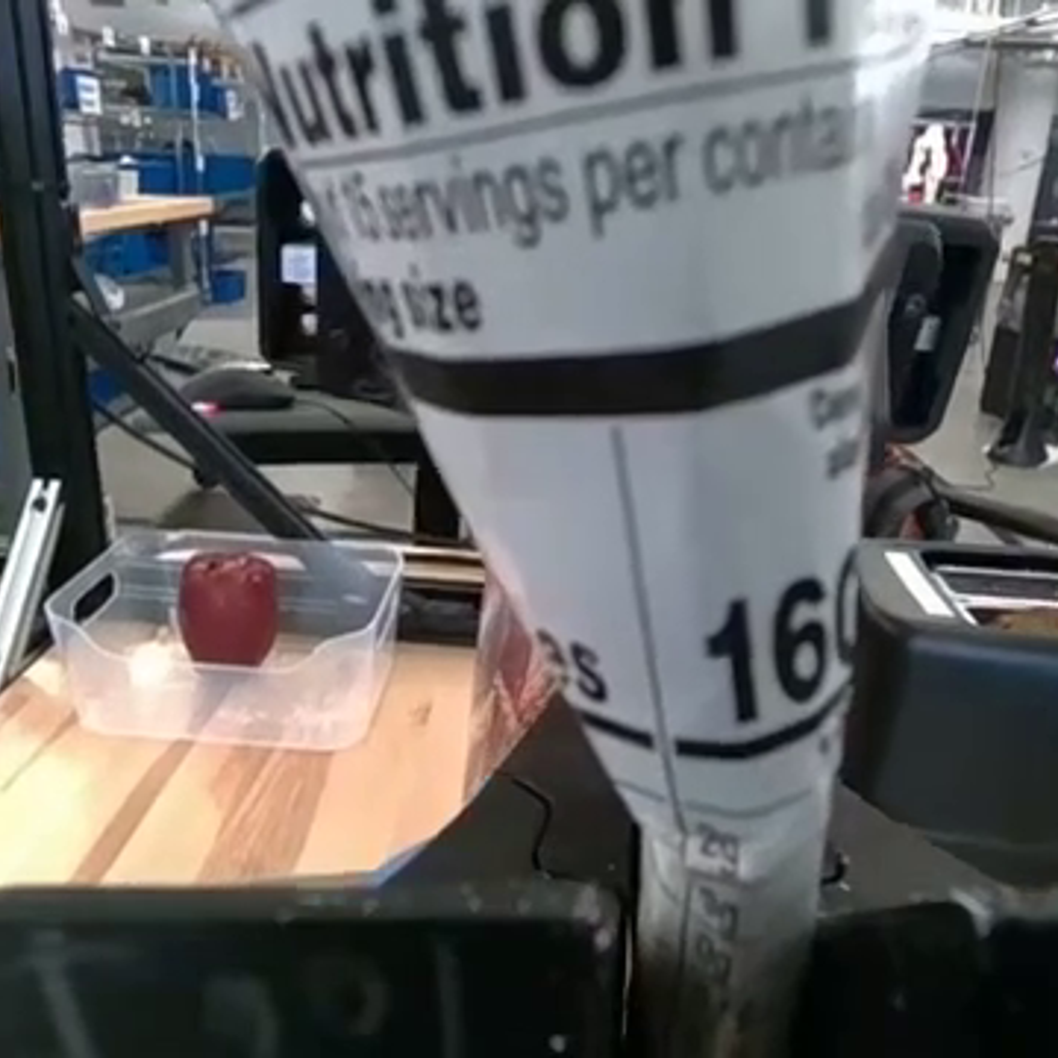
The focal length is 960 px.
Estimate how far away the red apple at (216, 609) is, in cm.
61.4
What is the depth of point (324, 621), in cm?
69.0
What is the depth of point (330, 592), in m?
0.683
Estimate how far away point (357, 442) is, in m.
1.086
